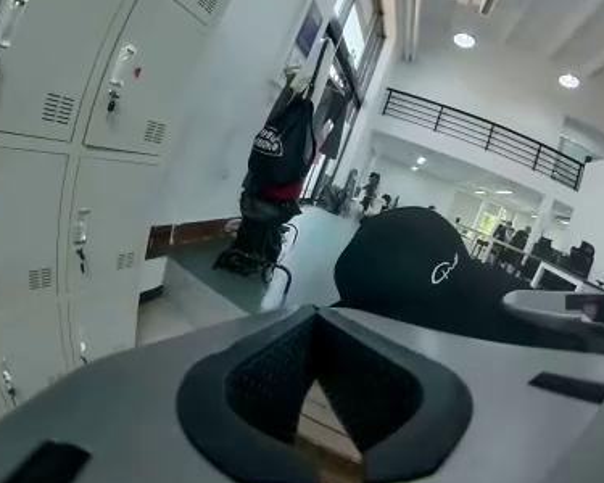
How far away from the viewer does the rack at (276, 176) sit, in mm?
1108 millimetres.
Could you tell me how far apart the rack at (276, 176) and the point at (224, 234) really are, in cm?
110.8 centimetres.
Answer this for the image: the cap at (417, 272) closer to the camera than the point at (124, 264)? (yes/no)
Yes.
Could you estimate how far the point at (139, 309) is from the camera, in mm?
1297 millimetres.
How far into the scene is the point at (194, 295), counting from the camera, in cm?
136.9 centimetres.
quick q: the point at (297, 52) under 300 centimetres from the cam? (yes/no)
Yes.
